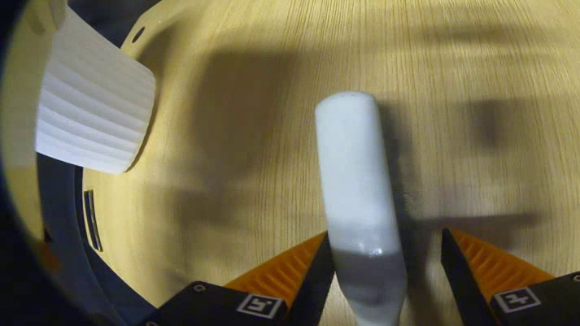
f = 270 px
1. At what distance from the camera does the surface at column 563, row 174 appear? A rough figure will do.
Estimated at 9 cm.
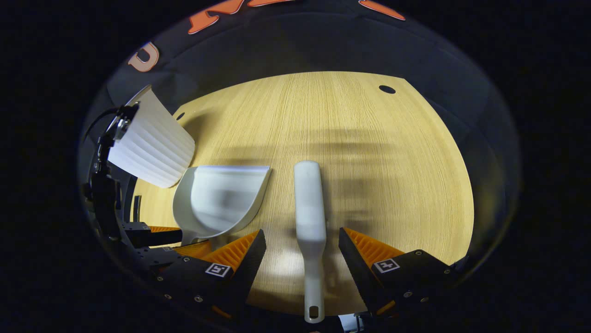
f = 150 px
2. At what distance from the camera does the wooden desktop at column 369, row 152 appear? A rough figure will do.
Estimated at 20 cm.
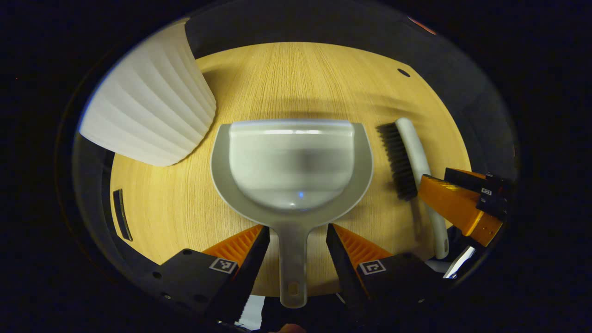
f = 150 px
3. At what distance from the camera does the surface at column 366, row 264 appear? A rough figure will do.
Estimated at 7 cm.
